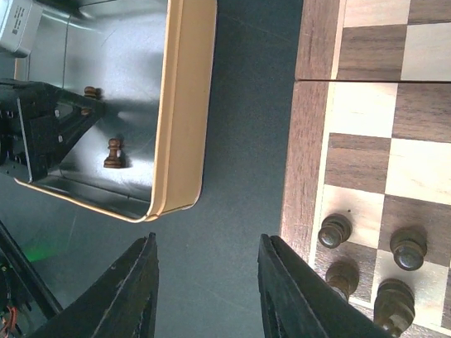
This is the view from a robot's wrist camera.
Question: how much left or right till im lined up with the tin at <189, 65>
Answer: left 1.2 centimetres

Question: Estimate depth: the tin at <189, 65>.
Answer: 22.8 centimetres

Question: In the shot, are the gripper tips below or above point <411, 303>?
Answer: above

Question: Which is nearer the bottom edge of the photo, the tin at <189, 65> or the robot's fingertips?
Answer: the robot's fingertips

